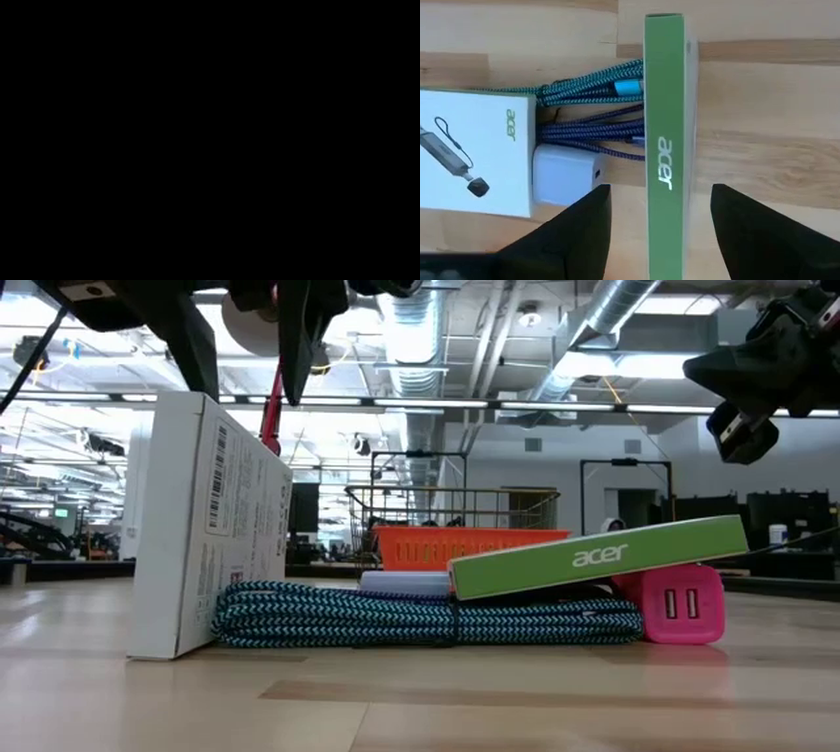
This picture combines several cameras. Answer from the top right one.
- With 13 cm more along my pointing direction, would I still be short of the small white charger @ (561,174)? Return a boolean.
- False
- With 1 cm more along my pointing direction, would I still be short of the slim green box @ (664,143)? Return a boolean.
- True
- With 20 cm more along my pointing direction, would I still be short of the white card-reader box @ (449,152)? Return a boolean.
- False
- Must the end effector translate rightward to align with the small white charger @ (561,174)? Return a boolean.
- False
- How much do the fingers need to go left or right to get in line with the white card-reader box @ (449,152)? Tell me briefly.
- My estimate is 13.6 cm to the left.
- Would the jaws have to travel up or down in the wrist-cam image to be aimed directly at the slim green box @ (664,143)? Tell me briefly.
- Up, toward the slim green box @ (664,143).
